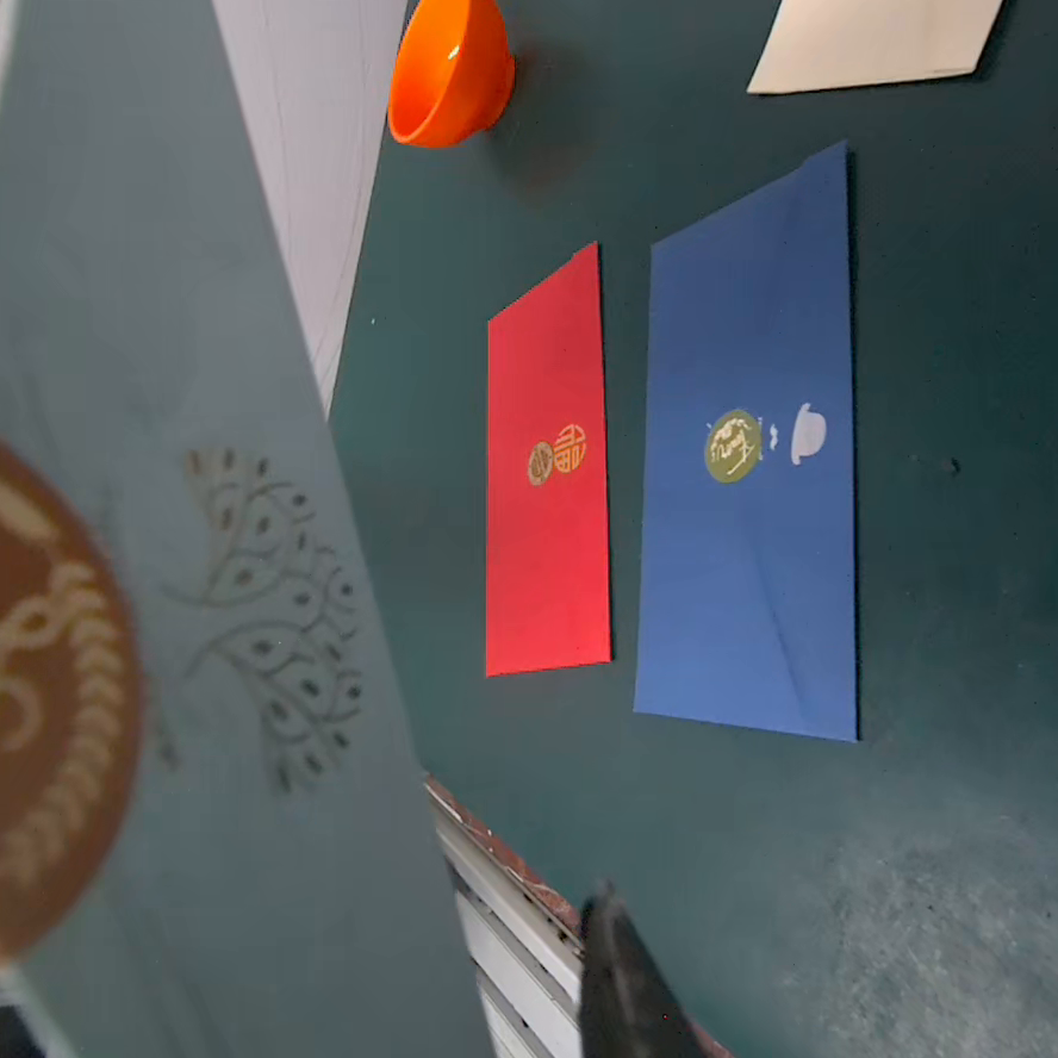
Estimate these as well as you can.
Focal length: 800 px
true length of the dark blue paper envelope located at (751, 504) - 21.6 cm.
